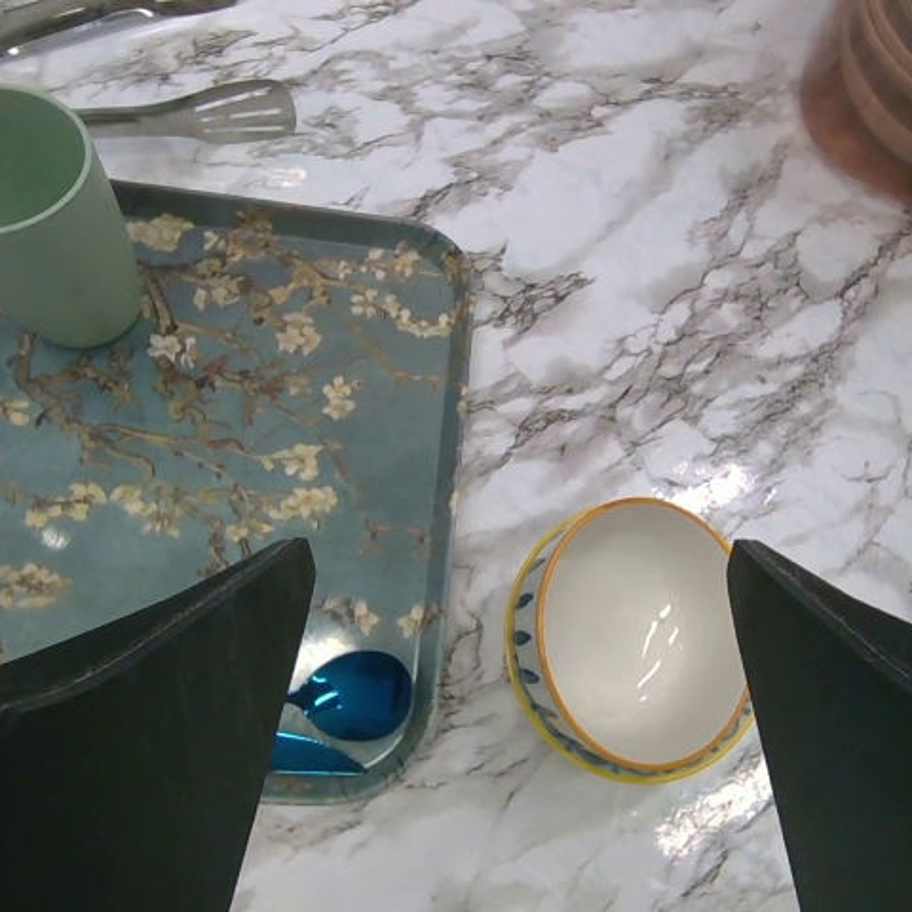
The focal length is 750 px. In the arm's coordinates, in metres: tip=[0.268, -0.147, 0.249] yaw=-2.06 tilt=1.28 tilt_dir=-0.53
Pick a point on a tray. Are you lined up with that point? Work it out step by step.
Tray: pixel (276, 399)
Where the gripper would land if it went straight down: (463, 690)
Gap right in the image ≈ -0.105 m
Gap up in the image ≈ 0.144 m
Image right, in the arm's axes = (cos(yaw), sin(yaw)) = (cos(-2.06), sin(-2.06)) = (-0.470, -0.883)
Image up, in the arm's axes = (-sin(yaw), cos(yaw)) = (0.883, -0.470)
Move = gap right × image right + gap up × image up = -0.105 × (-0.470, -0.883) + 0.144 × (0.883, -0.470) = (0.177, 0.025) m
Target = tip + move = (0.268, -0.147) + (0.177, 0.025) = (0.445, -0.122) m
Distance to move = √(0.177² + 0.025²) = 0.179 m
Lined up (within 0.02 m)? 0.179 ≥ 0.02, so no
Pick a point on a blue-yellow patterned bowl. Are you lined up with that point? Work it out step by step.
Blue-yellow patterned bowl: pixel (624, 656)
Where the gripper would land if it went straight down: (463, 690)
Gap right in the image ≈ 0.078 m
Gap up in the image ≈ 0.017 m
Image right, in the arm's axes = (cos(yaw), sin(yaw)) = (cos(-2.06), sin(-2.06)) = (-0.470, -0.883)
Image up, in the arm's axes = (-sin(yaw), cos(yaw)) = (0.883, -0.470)
Move = gap right × image right + gap up × image up = 0.078 × (-0.470, -0.883) + 0.017 × (0.883, -0.470) = (-0.022, -0.077) m
Target = tip + move = (0.268, -0.147) + (-0.022, -0.077) = (0.246, -0.224) m
Distance to move = √((-0.022)² + (-0.077)²) = 0.080 m
Lined up (within 0.02 m)? 0.080 ≥ 0.02, so no
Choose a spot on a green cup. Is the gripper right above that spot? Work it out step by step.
Green cup: pixel (33, 228)
Where the gripper would land if it went straight down: (463, 690)
Gap right in the image ≈ -0.181 m
Gap up in the image ≈ 0.157 m
Image right, in the arm's axes = (cos(yaw), sin(yaw)) = (cos(-2.06), sin(-2.06)) = (-0.470, -0.883)
Image up, in the arm's axes = (-sin(yaw), cos(yaw)) = (0.883, -0.470)
Move = gap right × image right + gap up × image up = -0.181 × (-0.470, -0.883) + 0.157 × (0.883, -0.470) = (0.224, 0.086) m
Target = tip + move = (0.268, -0.147) + (0.224, 0.086) = (0.492, -0.061) m
Distance to move = √(0.224² + 0.086²) = 0.240 m
Lined up (within 0.02 m)? 0.240 ≥ 0.02, so no
